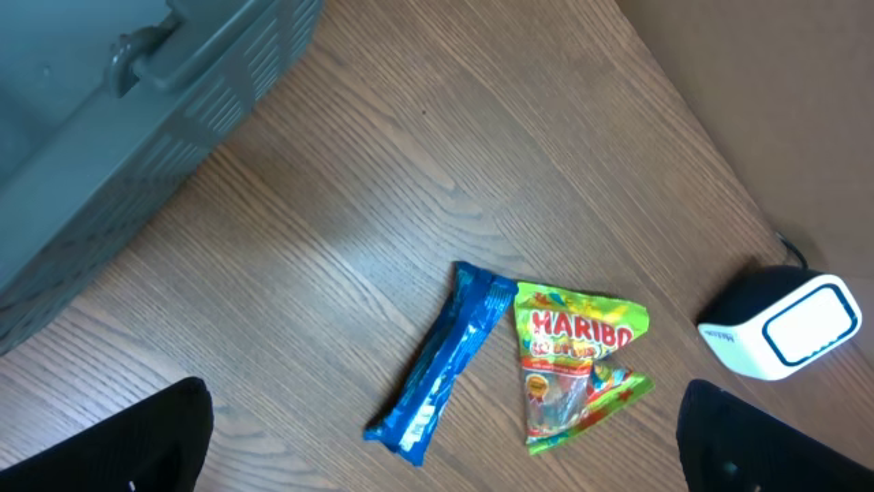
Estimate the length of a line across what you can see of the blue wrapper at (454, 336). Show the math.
Actual size ~ 18.5 cm
Edges: (392, 451), (489, 272)
Size in pixels = sqrt((489 - 392)**2 + (451 - 272)**2) = 204 px
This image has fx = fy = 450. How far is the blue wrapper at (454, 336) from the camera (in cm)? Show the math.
Depth = focal length * actual size / size in pixels = 450 * 18.5 / 204 = 40.8 cm
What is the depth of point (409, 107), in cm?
40.3
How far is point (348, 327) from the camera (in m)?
0.407
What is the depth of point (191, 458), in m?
0.088
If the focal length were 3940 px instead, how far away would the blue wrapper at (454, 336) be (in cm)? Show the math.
Depth = focal length * actual size / size in pixels = 3940 * 18.5 / 204 = 357.3 cm
